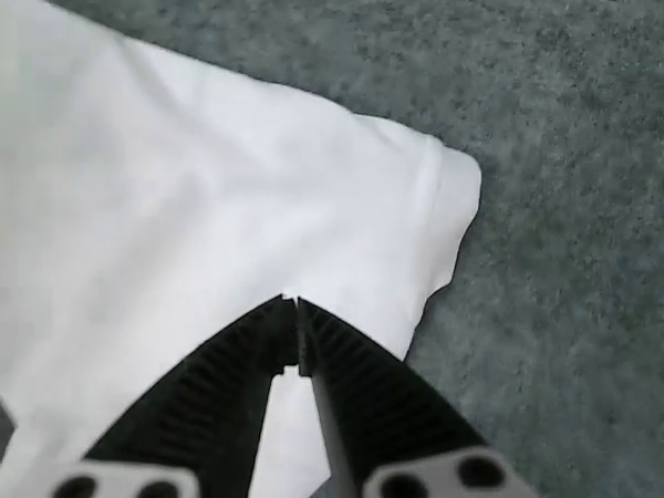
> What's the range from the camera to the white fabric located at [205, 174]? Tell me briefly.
The range from the camera to the white fabric located at [205, 174] is 204 mm.
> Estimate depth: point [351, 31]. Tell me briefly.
Seen from the camera, point [351, 31] lies at a depth of 204 mm.
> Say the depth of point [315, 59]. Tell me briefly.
Measured from the camera, point [315, 59] is 203 mm away.
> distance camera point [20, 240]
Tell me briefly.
In this image, the depth of point [20, 240] is roughly 203 mm.
